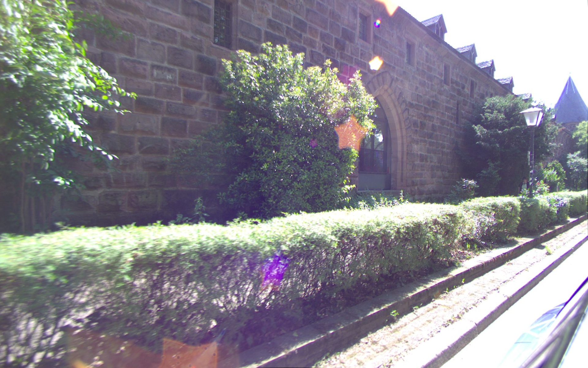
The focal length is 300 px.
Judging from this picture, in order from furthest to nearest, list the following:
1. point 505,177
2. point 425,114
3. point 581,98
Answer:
1. point 581,98
2. point 505,177
3. point 425,114

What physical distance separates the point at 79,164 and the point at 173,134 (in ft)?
6.61

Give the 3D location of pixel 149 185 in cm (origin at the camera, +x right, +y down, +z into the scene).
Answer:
(-325, 11, 701)

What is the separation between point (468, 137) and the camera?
18945 millimetres

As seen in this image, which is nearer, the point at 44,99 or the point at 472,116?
the point at 44,99

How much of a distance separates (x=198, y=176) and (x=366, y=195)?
6.30 metres

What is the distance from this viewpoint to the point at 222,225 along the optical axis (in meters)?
7.58

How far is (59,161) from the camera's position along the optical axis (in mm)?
5893

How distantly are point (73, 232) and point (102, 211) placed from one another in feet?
2.04

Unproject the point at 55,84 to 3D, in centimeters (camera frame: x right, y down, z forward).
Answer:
(-293, -115, 379)

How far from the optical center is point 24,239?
4.64m

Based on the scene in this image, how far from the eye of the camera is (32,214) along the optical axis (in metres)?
4.78

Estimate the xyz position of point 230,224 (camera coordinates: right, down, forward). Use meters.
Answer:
(-1.63, 1.16, 8.31)

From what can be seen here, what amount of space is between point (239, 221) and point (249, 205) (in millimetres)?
509

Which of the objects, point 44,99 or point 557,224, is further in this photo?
point 557,224

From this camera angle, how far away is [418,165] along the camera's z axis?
50.2 feet

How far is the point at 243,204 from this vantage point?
7247 mm

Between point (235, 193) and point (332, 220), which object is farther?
point (332, 220)

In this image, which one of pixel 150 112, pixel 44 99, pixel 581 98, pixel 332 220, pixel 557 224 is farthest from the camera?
pixel 581 98

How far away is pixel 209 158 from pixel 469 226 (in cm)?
603

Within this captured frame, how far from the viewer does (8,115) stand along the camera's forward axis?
3961 mm

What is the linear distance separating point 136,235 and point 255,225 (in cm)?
271

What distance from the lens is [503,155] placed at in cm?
1894
